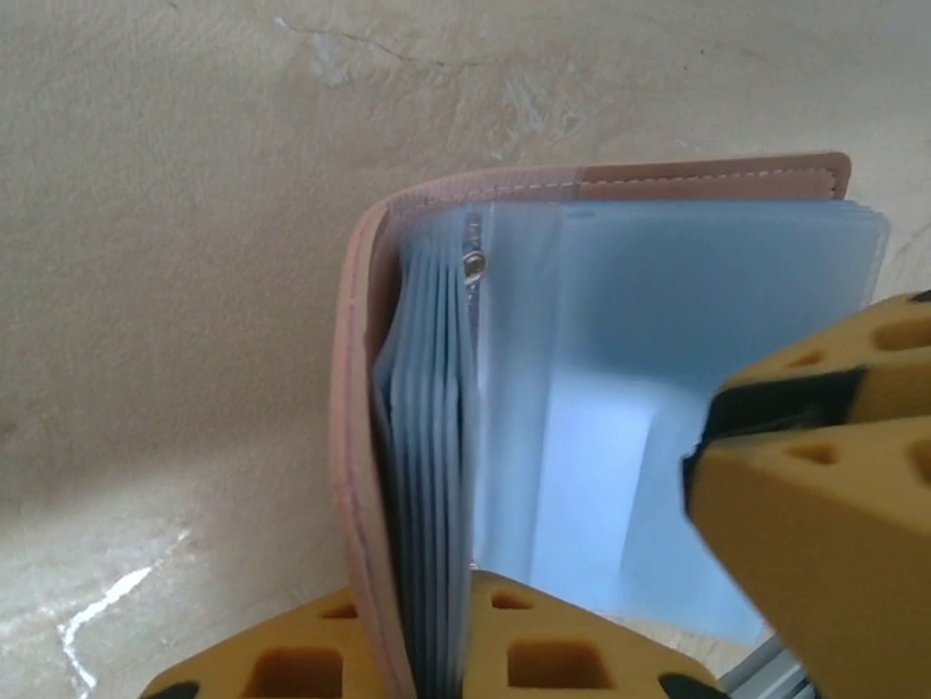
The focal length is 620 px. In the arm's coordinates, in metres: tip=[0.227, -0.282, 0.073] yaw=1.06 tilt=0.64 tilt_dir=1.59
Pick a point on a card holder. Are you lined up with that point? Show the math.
Card holder: at (359, 477)
Going straight down, the gripper lands at: (285, 495)
Offset right in the image ≈ -0.022 m, ignoring height (the point only appears right of the landing spot because of the viewpoint)
Offset up in the image ≈ 0.030 m
Image right, in the arm's axes = (cos(yaw), sin(yaw)) = (cos(1.06), sin(1.06)) = (0.489, 0.872)
Image up, in the arm's axes = (-sin(yaw), cos(yaw)) = (-0.872, 0.489)
Move = offset right * image right + offset up * image up = -0.022 * (0.489, 0.872) + 0.030 * (-0.872, 0.489) = (-0.037, -0.005) m
New position = tip + move = (0.227, -0.282) + (-0.037, -0.005) = (0.190, -0.287) m
Length of the move = sqrt((-0.037)^2 + (-0.005)^2) = 0.037 m
Lined up (within 0.02 m)? 0.037 >= 0.02, so no
